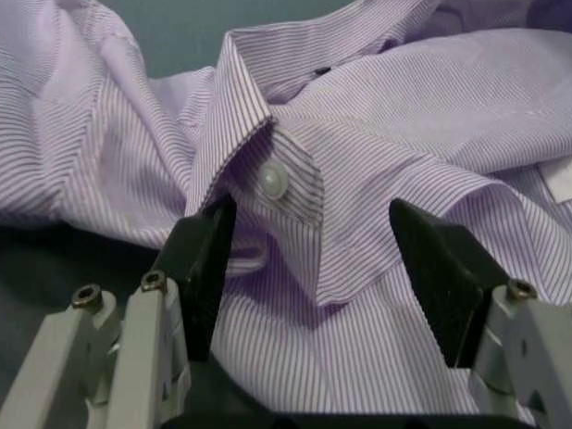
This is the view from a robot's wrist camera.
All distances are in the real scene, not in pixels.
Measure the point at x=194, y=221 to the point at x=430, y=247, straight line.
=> Around 9.0 centimeters, point to point.
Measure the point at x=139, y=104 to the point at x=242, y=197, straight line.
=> Around 9.4 centimeters, point to point.
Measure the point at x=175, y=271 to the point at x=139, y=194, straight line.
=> Around 9.7 centimeters, point to point.
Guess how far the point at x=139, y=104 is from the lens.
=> Its depth is about 18.3 centimeters.
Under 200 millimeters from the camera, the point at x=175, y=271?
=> yes
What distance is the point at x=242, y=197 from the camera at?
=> Close to 13.9 centimeters.
